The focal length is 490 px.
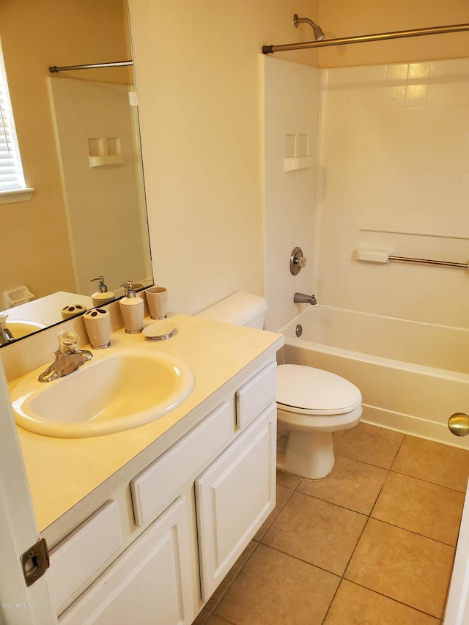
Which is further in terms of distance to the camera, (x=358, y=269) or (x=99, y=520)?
(x=358, y=269)

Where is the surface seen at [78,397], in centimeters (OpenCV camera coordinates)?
(-44, 24, 139)

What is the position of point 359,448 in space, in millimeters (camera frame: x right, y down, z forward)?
(626, 683, 2475)

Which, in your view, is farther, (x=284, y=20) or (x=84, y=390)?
(x=284, y=20)

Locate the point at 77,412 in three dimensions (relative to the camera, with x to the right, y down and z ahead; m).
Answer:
(-0.44, 0.28, 1.38)

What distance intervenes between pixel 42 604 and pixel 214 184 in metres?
1.75

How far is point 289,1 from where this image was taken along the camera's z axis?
8.07ft

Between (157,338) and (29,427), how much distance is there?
56 centimetres

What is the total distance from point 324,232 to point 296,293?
19.2 inches

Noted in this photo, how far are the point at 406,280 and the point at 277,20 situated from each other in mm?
1603

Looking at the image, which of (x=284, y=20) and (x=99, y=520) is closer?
(x=99, y=520)

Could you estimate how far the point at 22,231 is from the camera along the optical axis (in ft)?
4.38

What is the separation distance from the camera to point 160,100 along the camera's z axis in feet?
5.76

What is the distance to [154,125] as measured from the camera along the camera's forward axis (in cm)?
175

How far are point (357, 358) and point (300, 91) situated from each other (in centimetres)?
146

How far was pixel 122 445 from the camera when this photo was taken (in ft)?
3.59

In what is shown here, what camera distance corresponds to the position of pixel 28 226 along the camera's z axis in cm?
135

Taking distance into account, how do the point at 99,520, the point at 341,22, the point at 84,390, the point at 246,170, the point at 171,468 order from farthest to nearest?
1. the point at 341,22
2. the point at 246,170
3. the point at 84,390
4. the point at 171,468
5. the point at 99,520

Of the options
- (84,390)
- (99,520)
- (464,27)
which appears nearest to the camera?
(99,520)

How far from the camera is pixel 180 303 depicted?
203cm

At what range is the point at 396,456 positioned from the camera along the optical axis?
2.41 m

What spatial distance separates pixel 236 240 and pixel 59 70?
113 centimetres

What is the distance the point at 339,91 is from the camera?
2891 mm
